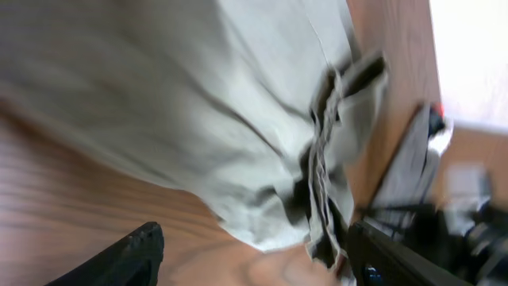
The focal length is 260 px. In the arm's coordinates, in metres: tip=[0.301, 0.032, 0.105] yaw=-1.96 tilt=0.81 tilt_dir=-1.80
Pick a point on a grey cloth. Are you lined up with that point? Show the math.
Grey cloth: pixel (168, 83)
Going straight down, the gripper lands at: (127, 150)
Error right in the picture ≈ 0.034 m
Error up in the picture ≈ 0.041 m
Picture right, in the arm's axes = (cos(yaw), sin(yaw)) = (cos(-1.96), sin(-1.96)) = (-0.379, -0.925)
Picture up, in the arm's axes = (-sin(yaw), cos(yaw)) = (0.925, -0.379)
Move = error right × picture right + error up × picture up = 0.034 × (-0.379, -0.925) + 0.041 × (0.925, -0.379) = (0.025, -0.047) m
Target = tip + move = (0.301, 0.032) + (0.025, -0.047) = (0.326, -0.015) m
Distance to move = √(0.025² + (-0.047)²) = 0.053 m
Lined up (within 0.02 m)? 0.053 ≥ 0.02, so no
